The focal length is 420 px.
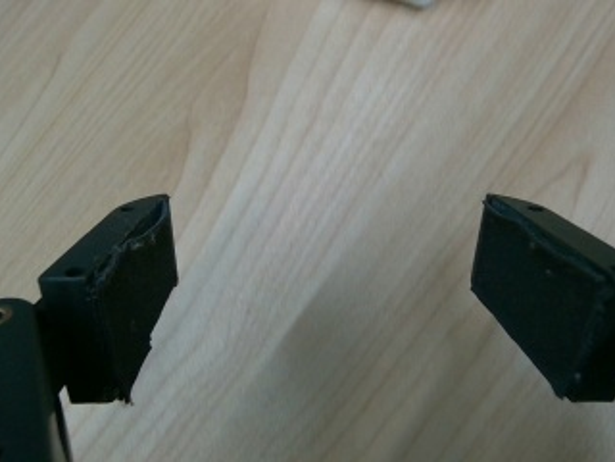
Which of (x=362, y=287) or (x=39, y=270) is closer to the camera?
(x=362, y=287)

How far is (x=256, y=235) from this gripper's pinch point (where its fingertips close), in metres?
0.042

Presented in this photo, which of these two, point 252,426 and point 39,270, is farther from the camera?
point 39,270

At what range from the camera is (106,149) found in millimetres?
178

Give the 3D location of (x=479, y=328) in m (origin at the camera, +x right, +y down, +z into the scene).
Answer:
(0.047, 0.027, 0.116)

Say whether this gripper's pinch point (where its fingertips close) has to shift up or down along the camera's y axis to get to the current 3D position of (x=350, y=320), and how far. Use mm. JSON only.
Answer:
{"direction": "down", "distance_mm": 31}

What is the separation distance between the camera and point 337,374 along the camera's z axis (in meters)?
0.121

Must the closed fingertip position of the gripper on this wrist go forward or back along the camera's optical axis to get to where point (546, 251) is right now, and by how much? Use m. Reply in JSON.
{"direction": "back", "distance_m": 0.031}

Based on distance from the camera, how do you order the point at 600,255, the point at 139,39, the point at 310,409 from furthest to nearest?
the point at 139,39 > the point at 310,409 > the point at 600,255

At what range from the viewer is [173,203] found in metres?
0.158

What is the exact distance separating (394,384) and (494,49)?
116 mm

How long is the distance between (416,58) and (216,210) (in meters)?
0.091

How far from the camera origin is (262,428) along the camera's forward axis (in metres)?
0.122

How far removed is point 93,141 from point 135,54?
0.047m

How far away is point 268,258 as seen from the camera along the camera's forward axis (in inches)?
5.50

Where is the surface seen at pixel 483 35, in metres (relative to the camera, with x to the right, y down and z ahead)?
(0.062, -0.069, 0.148)

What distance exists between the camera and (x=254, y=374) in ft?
0.418

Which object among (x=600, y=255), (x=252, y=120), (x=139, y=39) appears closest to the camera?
(x=600, y=255)

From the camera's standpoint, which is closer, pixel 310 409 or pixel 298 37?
pixel 310 409

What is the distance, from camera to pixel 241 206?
14.9 centimetres

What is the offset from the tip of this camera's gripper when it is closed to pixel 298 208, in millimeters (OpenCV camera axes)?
(-5, -3, 35)

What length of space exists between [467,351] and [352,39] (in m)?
0.120

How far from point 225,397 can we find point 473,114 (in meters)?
0.120

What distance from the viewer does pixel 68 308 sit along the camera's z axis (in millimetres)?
66

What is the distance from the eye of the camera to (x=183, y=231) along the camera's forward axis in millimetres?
152

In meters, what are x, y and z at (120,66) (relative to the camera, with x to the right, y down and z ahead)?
(-0.089, -0.078, 0.195)

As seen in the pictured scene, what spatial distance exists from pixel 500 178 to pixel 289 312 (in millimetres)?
77
